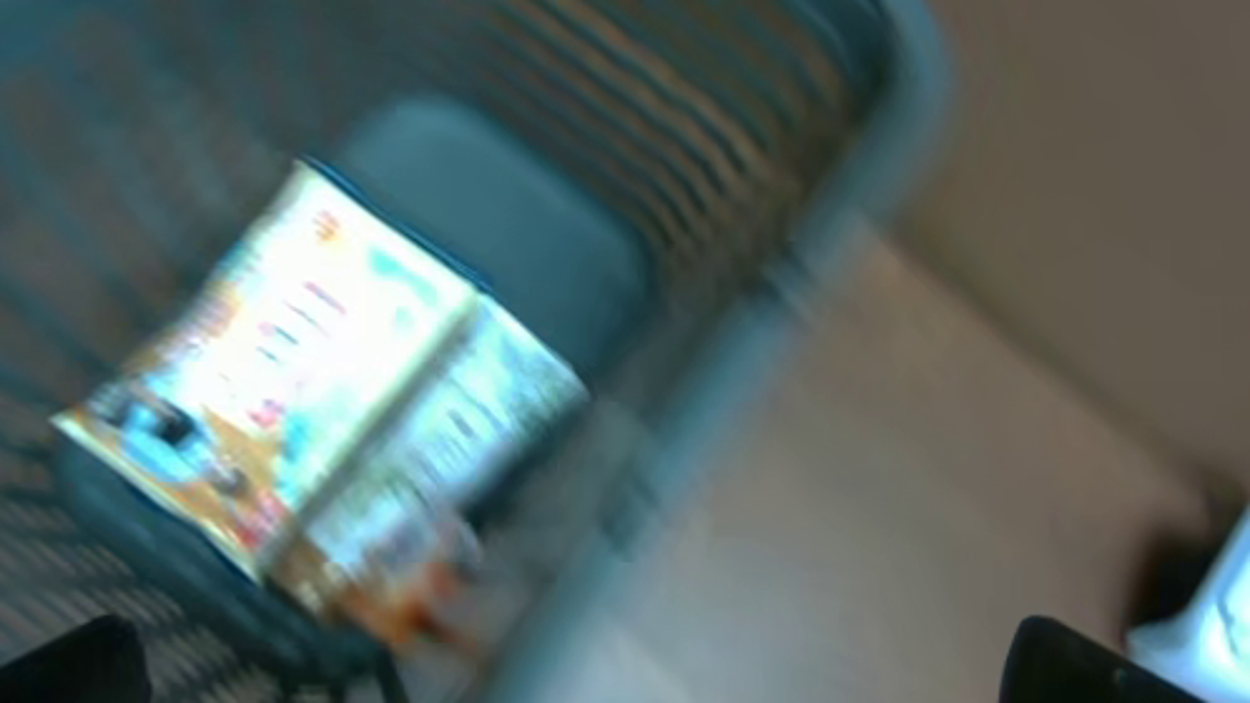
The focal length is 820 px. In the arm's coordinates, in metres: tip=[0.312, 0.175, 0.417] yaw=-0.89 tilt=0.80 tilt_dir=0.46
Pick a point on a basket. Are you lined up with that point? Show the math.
Basket: at (621, 99)
Spot straight below the gripper: (406, 646)
Error right in the picture ≈ 0.104 m
Error up in the picture ≈ 0.310 m
Picture right, in the arm's axes = (cos(yaw), sin(yaw)) = (cos(-0.89), sin(-0.89)) = (0.629, -0.777)
Picture up, in the arm's axes = (-sin(yaw), cos(yaw)) = (0.777, 0.629)
Move = error right × picture right + error up × picture up = 0.104 × (0.629, -0.777) + 0.310 × (0.777, 0.629) = (0.306, 0.114) m
Target = tip + move = (0.312, 0.175) + (0.306, 0.114) = (0.618, 0.289) m
Distance to move = √(0.306² + 0.114²) = 0.327 m
Lined up (within 0.02 m)? 0.327 ≥ 0.02, so no
